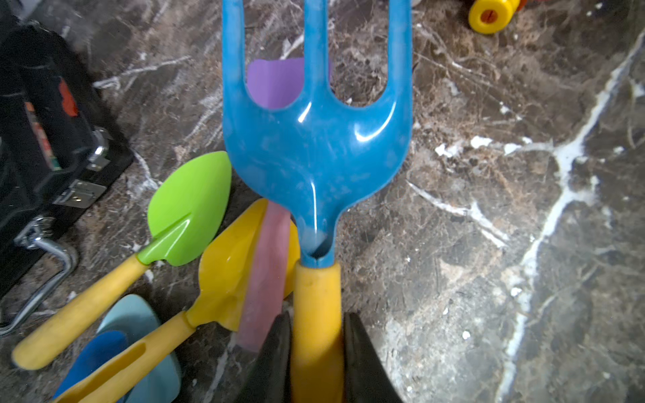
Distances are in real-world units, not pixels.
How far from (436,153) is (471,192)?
0.04 metres

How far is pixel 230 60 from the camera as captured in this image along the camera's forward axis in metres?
0.08

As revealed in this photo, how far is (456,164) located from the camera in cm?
16.2

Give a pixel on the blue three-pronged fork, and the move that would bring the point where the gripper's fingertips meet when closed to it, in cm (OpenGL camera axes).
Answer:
[314,140], offset (-0.1, 6.8, 1.8)

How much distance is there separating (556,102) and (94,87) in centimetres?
43.1

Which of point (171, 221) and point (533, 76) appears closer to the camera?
point (533, 76)

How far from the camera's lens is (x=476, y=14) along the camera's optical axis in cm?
16.5

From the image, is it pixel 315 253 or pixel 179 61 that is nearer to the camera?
pixel 315 253

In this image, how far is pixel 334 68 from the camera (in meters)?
0.20

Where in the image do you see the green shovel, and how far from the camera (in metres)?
[190, 205], 0.199 metres

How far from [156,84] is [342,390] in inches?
11.57

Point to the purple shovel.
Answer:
[273,83]

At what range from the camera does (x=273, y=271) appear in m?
0.15

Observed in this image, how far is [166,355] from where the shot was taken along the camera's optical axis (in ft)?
0.51

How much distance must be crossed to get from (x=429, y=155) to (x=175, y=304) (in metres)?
0.23

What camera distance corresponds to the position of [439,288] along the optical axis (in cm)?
15.1

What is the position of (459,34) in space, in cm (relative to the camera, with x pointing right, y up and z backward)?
(11.3, 11.9, -17.8)

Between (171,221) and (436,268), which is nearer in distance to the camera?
(436,268)

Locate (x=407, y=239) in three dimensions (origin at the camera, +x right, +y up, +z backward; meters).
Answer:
(0.065, -0.029, -0.160)

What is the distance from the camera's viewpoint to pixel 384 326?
0.15 metres
